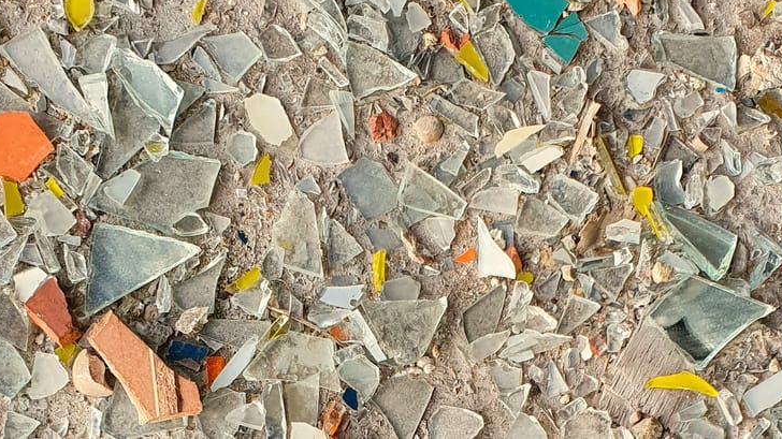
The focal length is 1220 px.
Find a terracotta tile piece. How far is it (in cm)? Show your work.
Position in the image: (143, 372)
Opposite edges: (95, 324), (185, 415)
Apparent size = √((185 − 95)² + (415 − 324)²) = 128 px
Real size ≈ 6.0 cm
Depth = focal length × real size ÷ apparent size = 1220 × 6.0 ÷ 128 = 57.2 cm
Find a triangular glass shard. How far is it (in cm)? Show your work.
Position in the image: (161, 190)
Opposite edges: (93, 207), (219, 170)
Apparent size = √((219 − 93)² + (207 − 170)²) = 131 px
Real size ≈ 6.2 cm
Depth = focal length × real size ÷ apparent size = 1220 × 6.2 ÷ 131 = 57.7 cm
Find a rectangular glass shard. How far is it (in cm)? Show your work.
Position in the image: (705, 318)
Opposite edges: (653, 322), (772, 310)
Apparent size = √((772 − 653)² + (322 − 310)²) = 120 px
Real size ≈ 5.8 cm
Depth = focal length × real size ÷ apparent size = 1220 × 5.8 ÷ 120 = 59.0 cm
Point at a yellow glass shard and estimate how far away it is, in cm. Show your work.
Position in the image: (682, 383)
Opposite edges: (648, 380), (719, 393)
Apparent size = √((719 − 648)² + (393 − 380)²) = 72 px
Real size ≈ 3.5 cm
Depth = focal length × real size ÷ apparent size = 1220 × 3.5 ÷ 72 = 59.3 cm
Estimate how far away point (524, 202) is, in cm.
59.3
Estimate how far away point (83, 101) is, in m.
0.572
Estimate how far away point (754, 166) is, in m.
0.597
